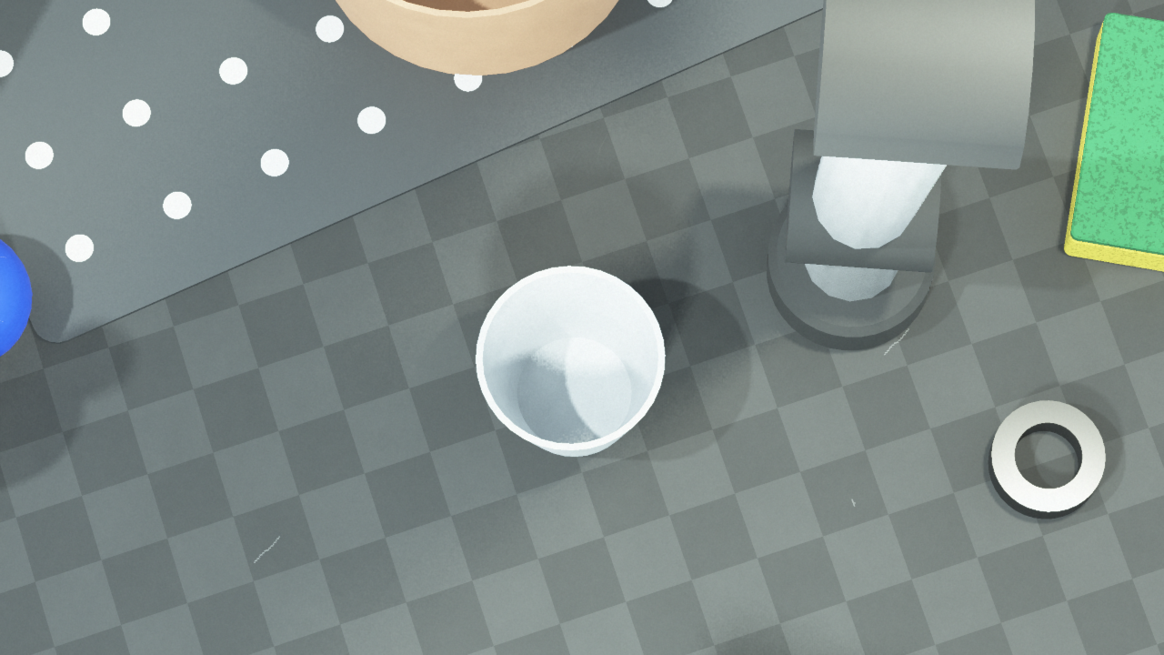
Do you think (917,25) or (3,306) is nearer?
(917,25)

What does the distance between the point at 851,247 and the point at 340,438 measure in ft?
0.925

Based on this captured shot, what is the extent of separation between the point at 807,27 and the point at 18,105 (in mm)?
389

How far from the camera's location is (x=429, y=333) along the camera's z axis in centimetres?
171.1

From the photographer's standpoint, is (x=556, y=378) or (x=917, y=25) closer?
(x=917, y=25)

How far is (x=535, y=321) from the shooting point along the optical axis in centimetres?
167.5

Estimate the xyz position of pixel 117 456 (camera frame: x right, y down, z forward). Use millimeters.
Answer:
(-222, 62, 1700)

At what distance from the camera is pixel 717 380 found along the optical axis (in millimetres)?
1702

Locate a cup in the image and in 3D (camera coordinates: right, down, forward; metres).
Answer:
(570, 359), at (-0.005, 0.015, 1.702)

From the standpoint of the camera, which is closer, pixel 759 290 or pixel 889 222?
pixel 889 222

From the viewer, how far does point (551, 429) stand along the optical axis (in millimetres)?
1694

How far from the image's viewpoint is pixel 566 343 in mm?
1704

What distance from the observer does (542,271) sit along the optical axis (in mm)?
1637

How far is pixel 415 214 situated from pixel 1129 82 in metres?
0.350

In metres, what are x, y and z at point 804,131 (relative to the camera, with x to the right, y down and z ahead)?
(0.099, -0.087, 1.584)

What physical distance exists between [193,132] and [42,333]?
123mm

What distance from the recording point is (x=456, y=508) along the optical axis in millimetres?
1690

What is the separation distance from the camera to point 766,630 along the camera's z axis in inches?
65.84
